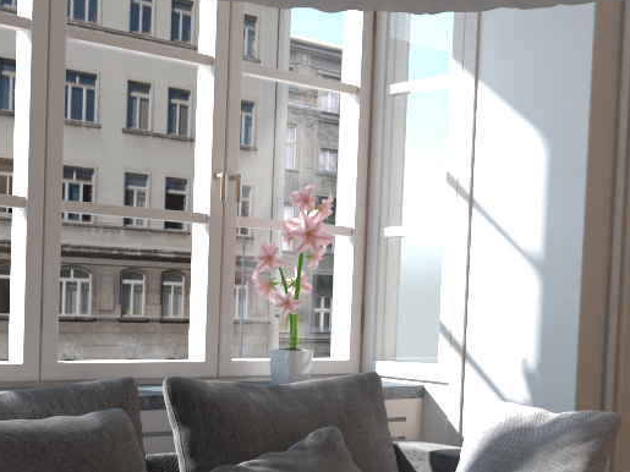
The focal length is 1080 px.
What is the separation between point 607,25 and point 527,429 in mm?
1360

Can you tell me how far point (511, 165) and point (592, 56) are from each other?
43 centimetres

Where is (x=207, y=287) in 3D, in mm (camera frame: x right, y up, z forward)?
(-366, -176, 3669)

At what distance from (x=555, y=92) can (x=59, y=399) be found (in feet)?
6.30

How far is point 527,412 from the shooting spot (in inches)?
122

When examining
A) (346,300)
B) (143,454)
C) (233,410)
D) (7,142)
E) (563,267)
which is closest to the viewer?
(143,454)

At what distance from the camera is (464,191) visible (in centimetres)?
386

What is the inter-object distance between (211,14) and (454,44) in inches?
576

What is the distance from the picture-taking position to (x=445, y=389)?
12.7 ft

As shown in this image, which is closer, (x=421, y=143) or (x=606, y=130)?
(x=606, y=130)

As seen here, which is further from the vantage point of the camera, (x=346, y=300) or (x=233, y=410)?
(x=346, y=300)

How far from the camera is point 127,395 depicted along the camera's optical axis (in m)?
2.76

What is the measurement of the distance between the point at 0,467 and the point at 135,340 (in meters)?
49.9

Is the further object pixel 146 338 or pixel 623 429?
pixel 146 338

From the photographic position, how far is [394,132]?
31.8m

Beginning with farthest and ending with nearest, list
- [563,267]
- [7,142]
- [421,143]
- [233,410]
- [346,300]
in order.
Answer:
[7,142] → [421,143] → [346,300] → [563,267] → [233,410]

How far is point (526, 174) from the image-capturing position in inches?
145

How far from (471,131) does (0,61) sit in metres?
50.7

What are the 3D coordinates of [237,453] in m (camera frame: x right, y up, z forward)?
(-0.21, -0.58, 2.86)

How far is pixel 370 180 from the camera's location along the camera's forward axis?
4.20 metres

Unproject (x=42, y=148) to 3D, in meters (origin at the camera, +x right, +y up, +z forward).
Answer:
(-0.82, 0.27, 3.25)

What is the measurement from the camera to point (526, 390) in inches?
142

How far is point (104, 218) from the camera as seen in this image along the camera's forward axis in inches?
2042
